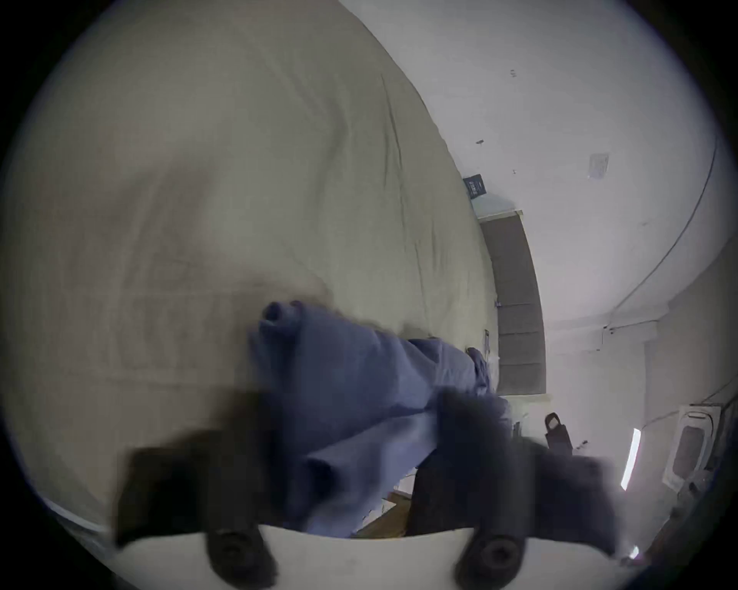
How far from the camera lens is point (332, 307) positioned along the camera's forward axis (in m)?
0.14

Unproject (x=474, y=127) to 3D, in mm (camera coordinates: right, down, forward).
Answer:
(520, -832, 779)

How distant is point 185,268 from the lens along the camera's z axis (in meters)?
0.07

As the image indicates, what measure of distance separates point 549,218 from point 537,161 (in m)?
0.57

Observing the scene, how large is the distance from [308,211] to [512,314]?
1.22 metres

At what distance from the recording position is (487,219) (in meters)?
1.30

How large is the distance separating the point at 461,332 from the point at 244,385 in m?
0.44

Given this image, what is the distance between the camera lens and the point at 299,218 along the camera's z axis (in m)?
0.13

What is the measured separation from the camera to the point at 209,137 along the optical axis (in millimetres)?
73

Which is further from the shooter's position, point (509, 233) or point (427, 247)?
point (509, 233)

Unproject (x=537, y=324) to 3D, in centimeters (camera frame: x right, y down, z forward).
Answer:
(88.9, 15.1, 92.9)

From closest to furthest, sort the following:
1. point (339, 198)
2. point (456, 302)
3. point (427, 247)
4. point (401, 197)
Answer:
point (339, 198)
point (401, 197)
point (427, 247)
point (456, 302)

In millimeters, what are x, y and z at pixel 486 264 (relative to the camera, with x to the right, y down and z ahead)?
(628, -169, 1053)

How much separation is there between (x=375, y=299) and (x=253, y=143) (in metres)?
0.15

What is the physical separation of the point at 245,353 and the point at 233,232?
0.189ft

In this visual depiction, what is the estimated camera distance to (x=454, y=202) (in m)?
0.61

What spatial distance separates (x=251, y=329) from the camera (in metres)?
0.08

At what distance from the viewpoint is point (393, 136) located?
0.878 feet

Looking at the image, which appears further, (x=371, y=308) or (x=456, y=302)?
(x=456, y=302)

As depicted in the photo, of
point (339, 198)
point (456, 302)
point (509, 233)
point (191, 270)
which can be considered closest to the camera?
point (191, 270)

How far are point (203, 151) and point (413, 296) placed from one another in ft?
0.77

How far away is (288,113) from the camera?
0.11m

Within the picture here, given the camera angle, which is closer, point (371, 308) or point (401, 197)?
point (371, 308)
